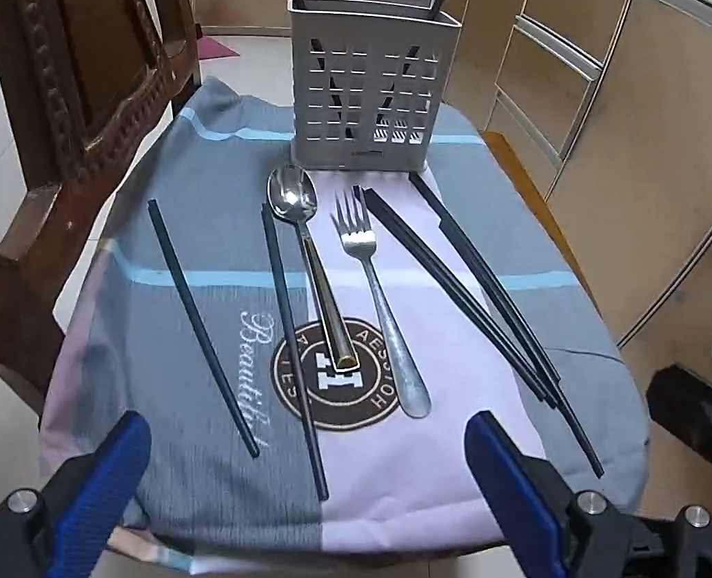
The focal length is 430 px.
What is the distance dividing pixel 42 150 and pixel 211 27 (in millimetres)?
2235

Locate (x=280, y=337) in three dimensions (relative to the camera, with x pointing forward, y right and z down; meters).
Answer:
(0.266, -0.048, 0.031)

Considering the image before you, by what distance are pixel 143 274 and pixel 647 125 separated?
79.1 cm

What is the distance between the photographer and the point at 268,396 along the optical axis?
23.7 cm

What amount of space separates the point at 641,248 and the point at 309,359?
66.2cm

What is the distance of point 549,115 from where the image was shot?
866mm

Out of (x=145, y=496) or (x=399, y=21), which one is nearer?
(x=145, y=496)

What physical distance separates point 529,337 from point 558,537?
23.9 cm

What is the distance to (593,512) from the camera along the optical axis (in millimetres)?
67

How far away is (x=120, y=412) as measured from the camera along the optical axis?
198 mm

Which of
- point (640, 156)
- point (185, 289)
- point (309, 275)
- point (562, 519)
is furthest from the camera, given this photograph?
point (640, 156)

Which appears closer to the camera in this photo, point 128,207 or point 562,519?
point 562,519

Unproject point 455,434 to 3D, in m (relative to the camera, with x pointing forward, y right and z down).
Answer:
(0.230, 0.059, 0.083)

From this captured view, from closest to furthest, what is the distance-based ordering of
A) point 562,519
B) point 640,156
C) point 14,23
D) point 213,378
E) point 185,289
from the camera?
point 562,519
point 14,23
point 213,378
point 185,289
point 640,156

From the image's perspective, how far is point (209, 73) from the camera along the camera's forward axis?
151.4 centimetres

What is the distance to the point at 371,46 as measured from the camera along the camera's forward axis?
1.011 feet

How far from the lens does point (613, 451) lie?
0.231m

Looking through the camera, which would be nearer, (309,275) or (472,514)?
(472,514)

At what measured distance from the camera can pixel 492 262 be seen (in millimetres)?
335

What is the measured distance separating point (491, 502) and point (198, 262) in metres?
0.261

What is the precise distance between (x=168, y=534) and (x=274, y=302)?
0.165 m

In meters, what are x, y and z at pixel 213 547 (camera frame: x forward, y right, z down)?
(0.192, -0.075, 0.143)

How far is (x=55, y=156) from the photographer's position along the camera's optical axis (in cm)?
18.1
